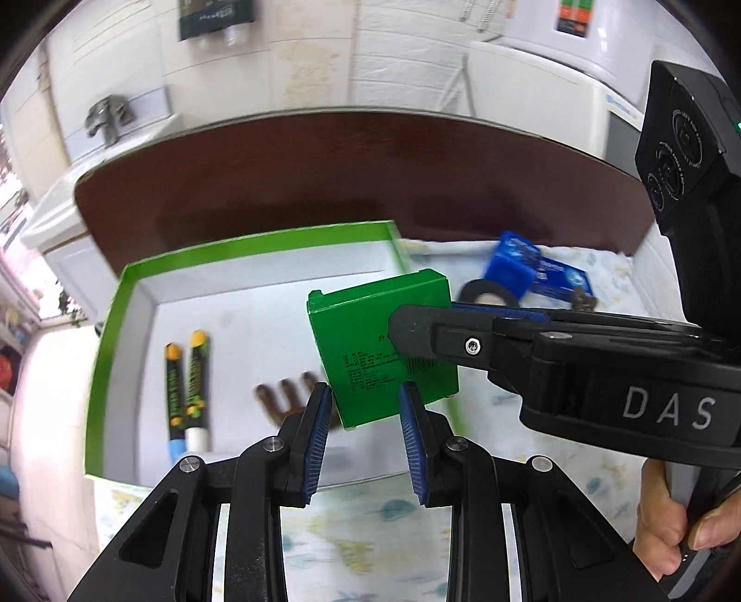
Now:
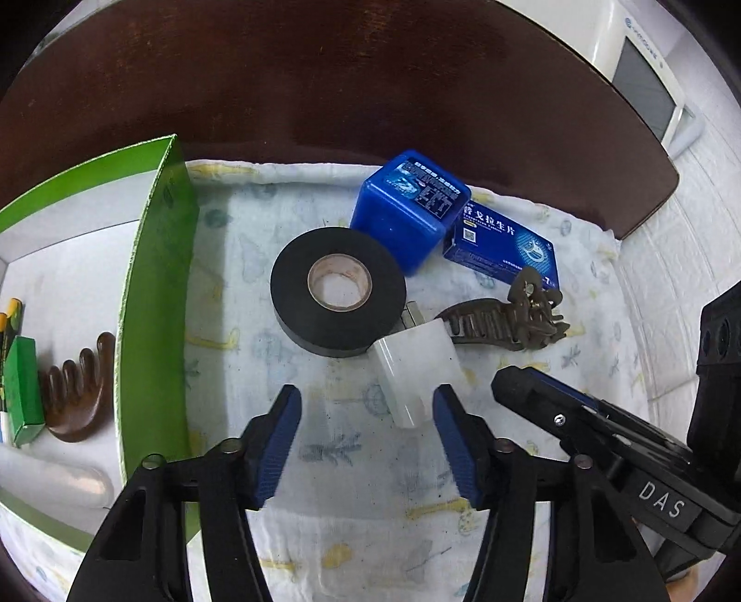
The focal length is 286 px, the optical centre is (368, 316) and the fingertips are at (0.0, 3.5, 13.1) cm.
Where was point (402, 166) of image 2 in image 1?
[508, 241]
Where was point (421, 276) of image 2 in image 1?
[523, 303]
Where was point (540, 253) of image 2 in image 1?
[580, 279]
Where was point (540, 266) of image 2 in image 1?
[582, 287]
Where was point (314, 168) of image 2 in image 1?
[459, 244]
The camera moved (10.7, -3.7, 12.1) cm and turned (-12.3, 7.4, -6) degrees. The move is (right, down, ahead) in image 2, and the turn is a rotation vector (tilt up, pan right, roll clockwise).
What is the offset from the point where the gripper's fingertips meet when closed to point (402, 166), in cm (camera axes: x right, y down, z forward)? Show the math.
Match in image 1: (508, 241)
Lens distortion: too large to triangulate
Depth ≈ 14.8 cm
Right of the camera ≈ 1.9 cm
Down from the camera ≈ -8.7 cm
Offset = (right, down, depth) − fingertips = (1.9, -8.7, 14.8) − (0.0, 3.5, 13.1) = (1.9, -12.2, 1.7) cm
Between the fingers? no
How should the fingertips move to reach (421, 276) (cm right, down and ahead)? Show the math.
Match in image 1: (523, 303)
Lens distortion: too large to triangulate
Depth ≈ 18.7 cm
Right of the camera = (x − centre x) × depth ÷ focal length = (421 − 368) × 18.7 ÷ 286 = 3.5 cm
Down from the camera = (y − centre y) × depth ÷ focal length = (276 − 316) × 18.7 ÷ 286 = -2.6 cm
Offset = (right, down, depth) − fingertips = (3.5, -2.6, 18.7) − (0.0, 3.5, 13.1) = (3.5, -6.1, 5.6) cm
Between the fingers? no
